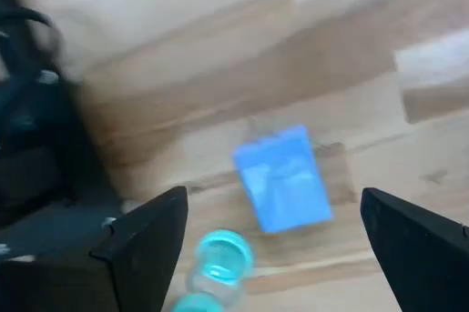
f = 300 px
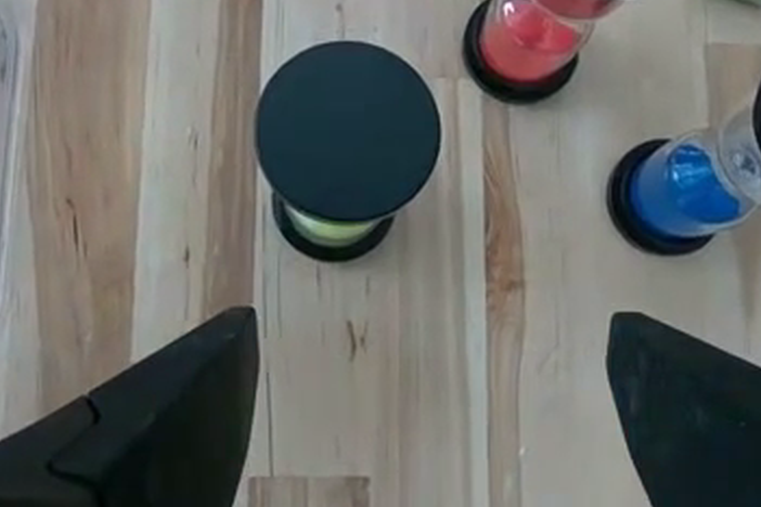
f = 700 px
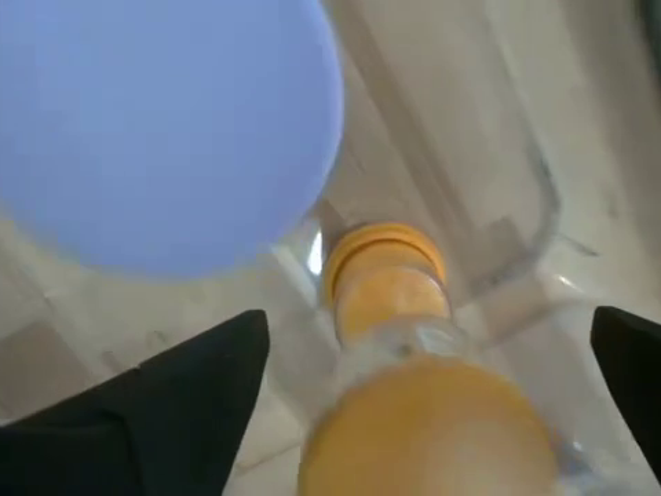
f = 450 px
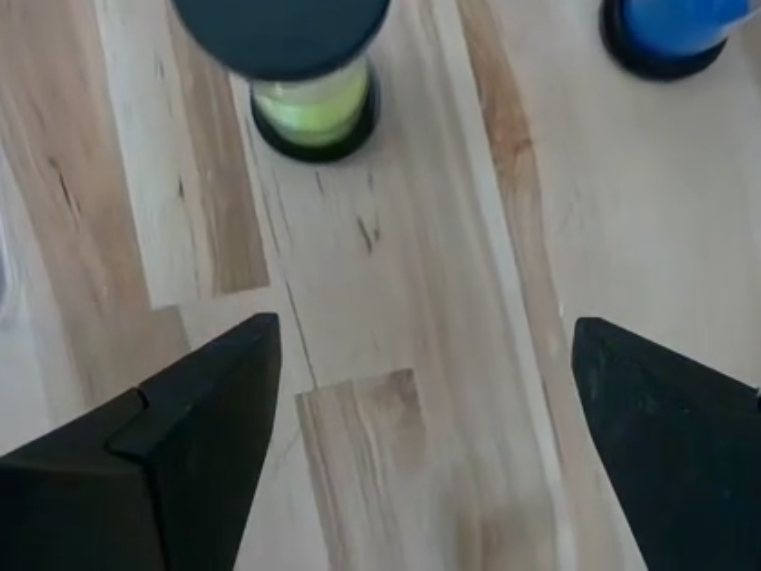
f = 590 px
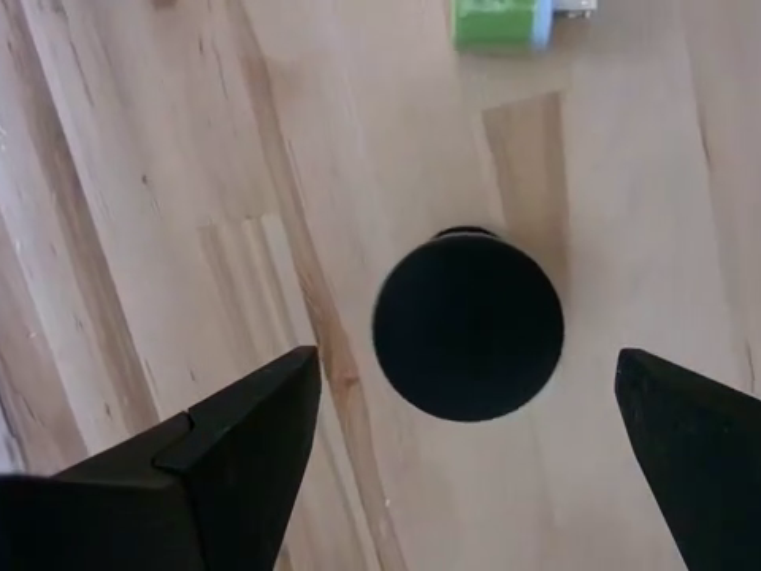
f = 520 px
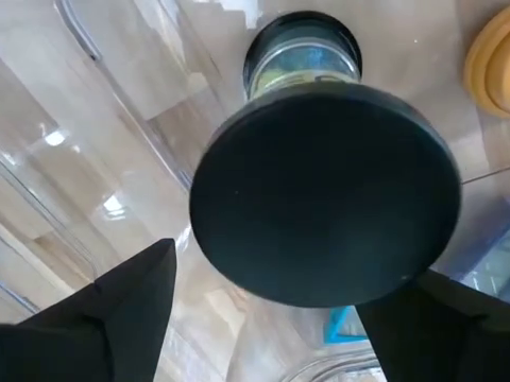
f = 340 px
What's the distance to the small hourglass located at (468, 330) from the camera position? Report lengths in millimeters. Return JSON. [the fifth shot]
{"result_mm": 123}
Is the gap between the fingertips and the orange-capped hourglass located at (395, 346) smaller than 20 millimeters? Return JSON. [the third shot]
{"result": false}
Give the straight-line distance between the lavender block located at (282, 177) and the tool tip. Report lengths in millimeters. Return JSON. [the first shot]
{"result_mm": 67}
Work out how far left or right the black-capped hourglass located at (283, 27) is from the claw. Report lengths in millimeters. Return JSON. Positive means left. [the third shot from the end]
{"left_mm": 28}
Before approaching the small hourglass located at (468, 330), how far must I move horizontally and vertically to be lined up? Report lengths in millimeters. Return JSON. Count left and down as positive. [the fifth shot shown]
{"left_mm": -1, "down_mm": -4}
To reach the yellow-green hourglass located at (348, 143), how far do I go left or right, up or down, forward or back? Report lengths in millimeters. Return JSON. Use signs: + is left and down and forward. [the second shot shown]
{"left_mm": 16, "down_mm": -16, "forward_mm": 73}
